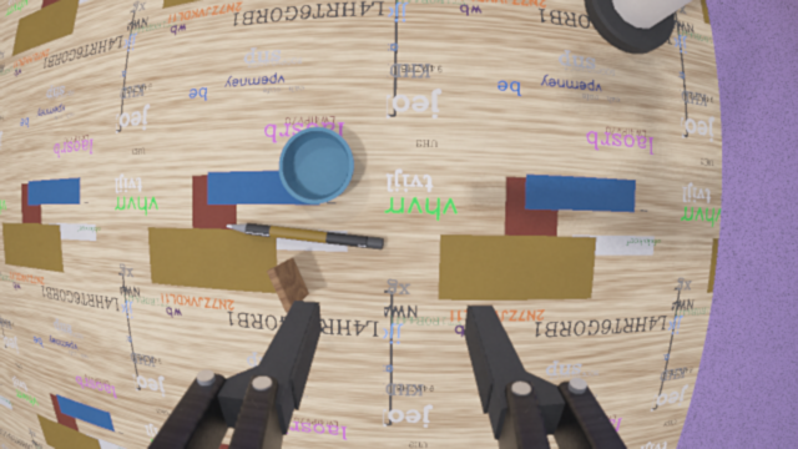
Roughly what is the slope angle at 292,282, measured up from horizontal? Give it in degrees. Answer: 90
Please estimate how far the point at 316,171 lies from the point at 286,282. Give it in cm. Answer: 9.2
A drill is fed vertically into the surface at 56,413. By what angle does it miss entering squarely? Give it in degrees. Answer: 0
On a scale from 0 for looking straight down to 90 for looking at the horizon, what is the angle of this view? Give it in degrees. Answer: 6
